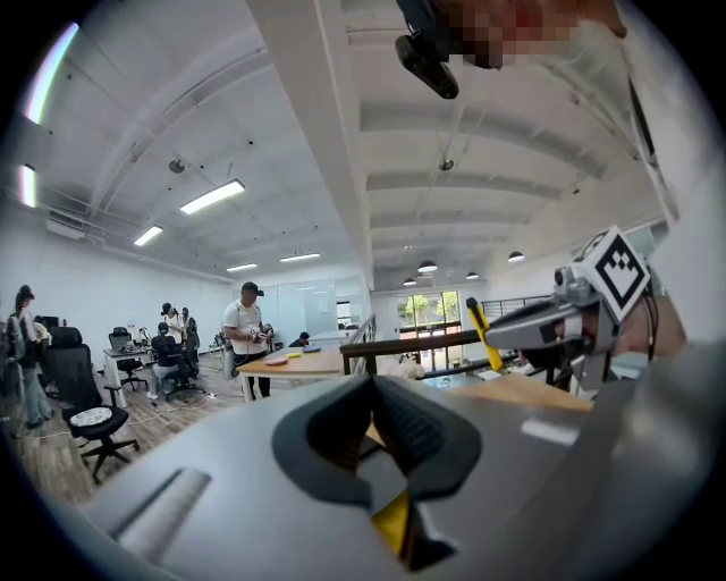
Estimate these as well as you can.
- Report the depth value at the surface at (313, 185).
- Close to 10.1 feet.
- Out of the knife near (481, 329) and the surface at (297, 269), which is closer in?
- The knife near (481, 329), I think.
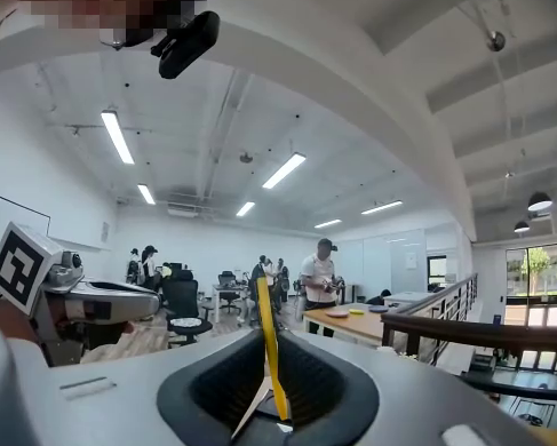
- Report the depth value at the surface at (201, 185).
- Close to 14.5 feet.
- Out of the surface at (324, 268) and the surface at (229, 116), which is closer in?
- The surface at (324, 268), I think.
